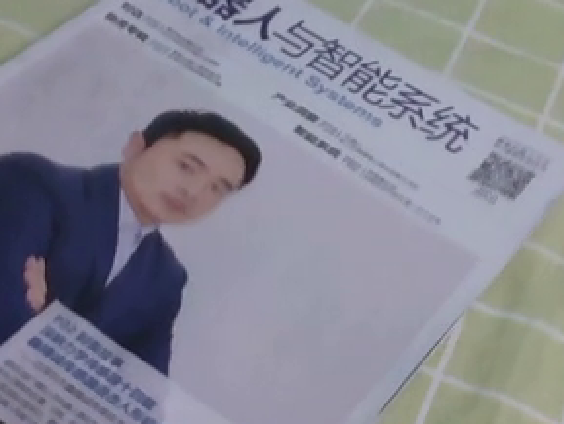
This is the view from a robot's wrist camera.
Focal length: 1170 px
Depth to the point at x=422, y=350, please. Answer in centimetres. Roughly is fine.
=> approximately 44 cm
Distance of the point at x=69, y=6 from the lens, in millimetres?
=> approximately 534 mm
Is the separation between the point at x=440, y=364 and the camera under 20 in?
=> yes
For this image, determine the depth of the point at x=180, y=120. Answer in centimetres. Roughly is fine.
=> approximately 50 cm
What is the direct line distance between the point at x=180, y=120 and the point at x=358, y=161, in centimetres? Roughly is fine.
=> approximately 8 cm
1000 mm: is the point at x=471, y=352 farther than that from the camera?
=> no
